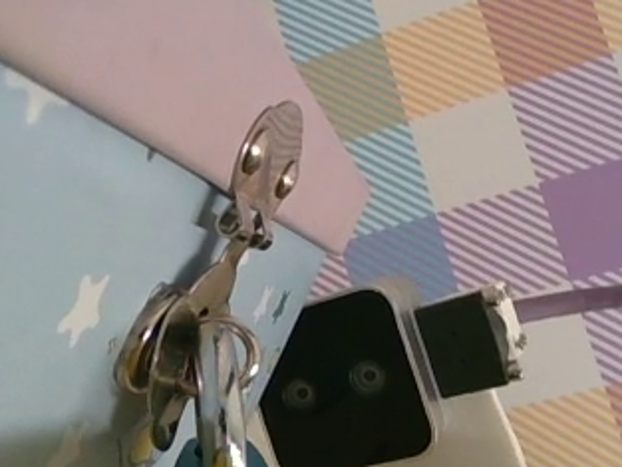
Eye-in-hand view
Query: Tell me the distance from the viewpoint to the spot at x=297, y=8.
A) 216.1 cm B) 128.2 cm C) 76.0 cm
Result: C)
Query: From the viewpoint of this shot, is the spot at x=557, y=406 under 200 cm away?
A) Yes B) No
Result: A)
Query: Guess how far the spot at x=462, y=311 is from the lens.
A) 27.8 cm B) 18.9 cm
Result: B)
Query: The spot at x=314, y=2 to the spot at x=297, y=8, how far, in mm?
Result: 18 mm
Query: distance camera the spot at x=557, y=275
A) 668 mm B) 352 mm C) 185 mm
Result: A)
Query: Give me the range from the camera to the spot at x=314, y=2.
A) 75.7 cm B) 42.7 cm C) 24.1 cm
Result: A)
